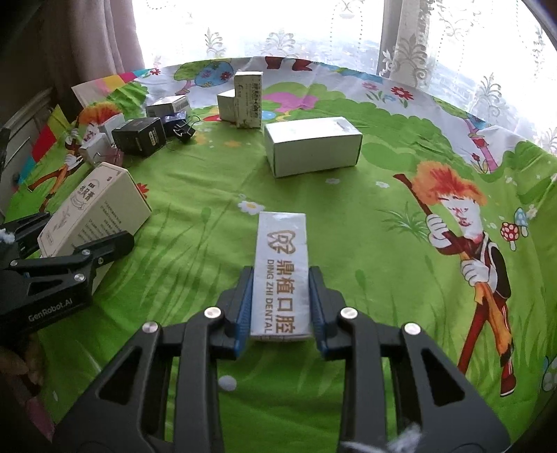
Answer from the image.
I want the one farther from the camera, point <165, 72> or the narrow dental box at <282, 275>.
Point <165, 72> lies farther out.

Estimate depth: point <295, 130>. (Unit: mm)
Looks like 181 mm.

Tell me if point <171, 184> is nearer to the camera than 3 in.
no

